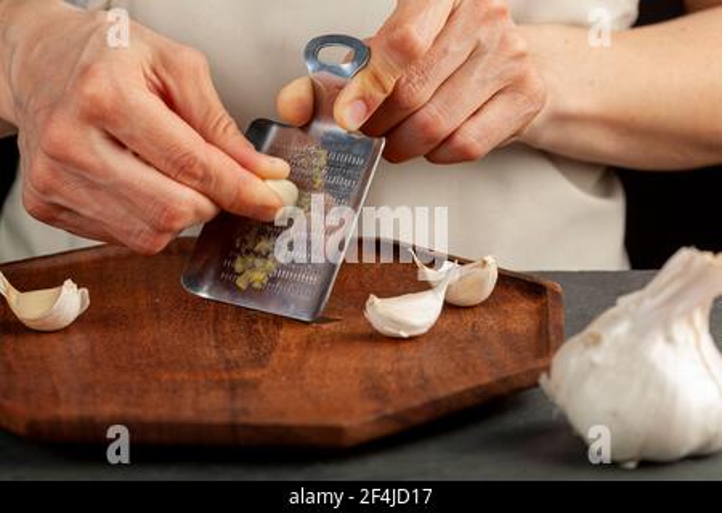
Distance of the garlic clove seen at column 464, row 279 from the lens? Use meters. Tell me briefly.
Measured from the camera, the garlic clove seen at column 464, row 279 is 0.878 meters away.

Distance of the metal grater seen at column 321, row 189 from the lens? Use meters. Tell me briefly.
Measured from the camera, the metal grater seen at column 321, row 189 is 0.879 meters away.

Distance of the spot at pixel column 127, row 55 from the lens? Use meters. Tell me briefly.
Measured from the camera, the spot at pixel column 127, row 55 is 0.869 meters away.

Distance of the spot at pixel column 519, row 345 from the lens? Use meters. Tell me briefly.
Measured from the camera, the spot at pixel column 519, row 345 is 0.840 meters away.

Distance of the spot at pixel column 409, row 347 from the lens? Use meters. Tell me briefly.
Measured from the camera, the spot at pixel column 409, row 347 is 0.831 meters away.

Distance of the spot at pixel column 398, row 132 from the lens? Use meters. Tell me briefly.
Measured from the camera, the spot at pixel column 398, row 132 is 0.922 meters away.

